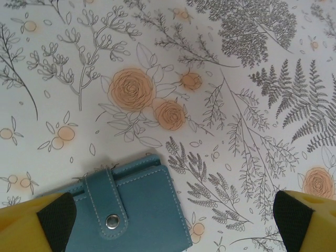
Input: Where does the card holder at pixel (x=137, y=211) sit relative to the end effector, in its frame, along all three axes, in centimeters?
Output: 2.7 centimetres left, 5.8 centimetres down, 4.5 centimetres forward
